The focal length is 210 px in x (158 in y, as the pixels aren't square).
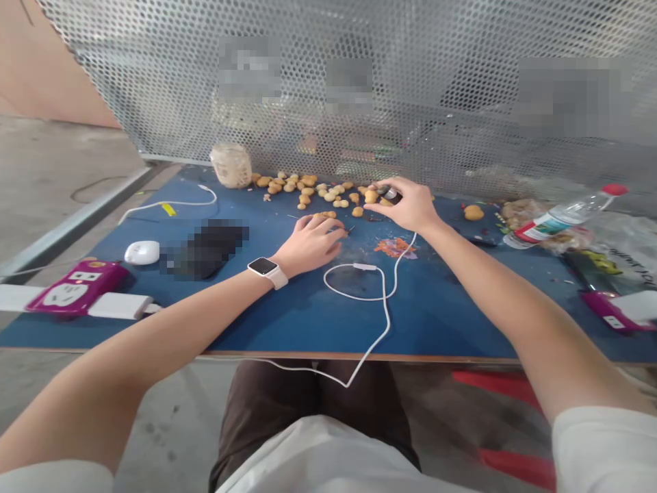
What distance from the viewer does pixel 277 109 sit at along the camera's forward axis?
549 mm

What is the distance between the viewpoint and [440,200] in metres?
0.691

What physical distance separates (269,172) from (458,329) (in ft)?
2.104

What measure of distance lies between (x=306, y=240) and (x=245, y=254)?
139mm

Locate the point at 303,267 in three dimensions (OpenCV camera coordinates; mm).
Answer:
(-40, 45, 341)

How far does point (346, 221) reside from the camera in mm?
519

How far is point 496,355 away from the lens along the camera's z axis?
13.47 inches

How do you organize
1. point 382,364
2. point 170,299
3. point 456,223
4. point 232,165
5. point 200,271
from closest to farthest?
point 170,299 → point 200,271 → point 232,165 → point 382,364 → point 456,223

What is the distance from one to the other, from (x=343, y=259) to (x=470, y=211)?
17.80 inches

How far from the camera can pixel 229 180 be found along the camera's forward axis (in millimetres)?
505

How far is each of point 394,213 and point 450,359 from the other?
1.040ft

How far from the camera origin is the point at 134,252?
0.336m

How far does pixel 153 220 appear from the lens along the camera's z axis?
41.4 cm

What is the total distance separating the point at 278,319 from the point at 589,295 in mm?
632

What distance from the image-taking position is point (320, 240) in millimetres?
335

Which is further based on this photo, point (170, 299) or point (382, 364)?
point (382, 364)

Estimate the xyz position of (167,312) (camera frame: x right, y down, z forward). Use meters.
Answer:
(-0.186, 0.101, 0.236)

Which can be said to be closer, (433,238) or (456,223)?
(433,238)

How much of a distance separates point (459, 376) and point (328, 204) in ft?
4.028

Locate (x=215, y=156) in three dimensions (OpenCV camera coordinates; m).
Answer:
(-0.249, -0.264, 0.463)

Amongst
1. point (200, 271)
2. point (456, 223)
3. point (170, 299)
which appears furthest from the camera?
point (456, 223)

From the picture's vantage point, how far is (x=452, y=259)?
1.141 ft

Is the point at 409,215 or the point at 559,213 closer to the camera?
the point at 409,215
